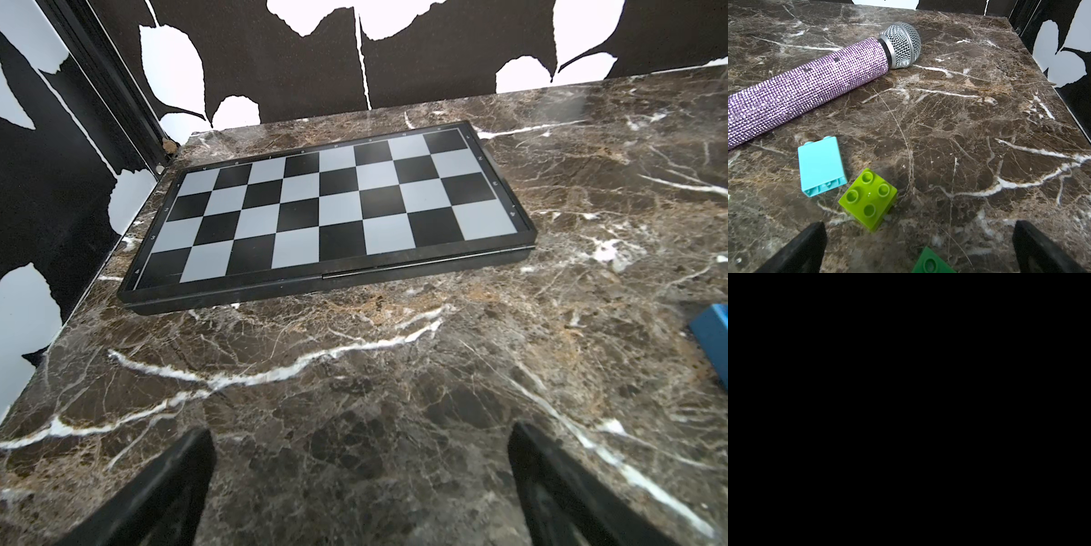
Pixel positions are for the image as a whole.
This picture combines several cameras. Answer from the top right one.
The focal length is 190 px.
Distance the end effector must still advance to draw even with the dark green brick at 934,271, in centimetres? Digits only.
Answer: 0.7
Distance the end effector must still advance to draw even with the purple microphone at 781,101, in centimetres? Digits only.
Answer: 9.5
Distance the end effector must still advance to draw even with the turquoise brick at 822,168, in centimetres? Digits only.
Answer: 6.0
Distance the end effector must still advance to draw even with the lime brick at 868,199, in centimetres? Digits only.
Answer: 4.0
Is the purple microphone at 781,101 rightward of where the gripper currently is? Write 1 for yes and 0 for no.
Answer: 0
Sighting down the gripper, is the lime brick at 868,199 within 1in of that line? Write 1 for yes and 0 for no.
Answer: 0
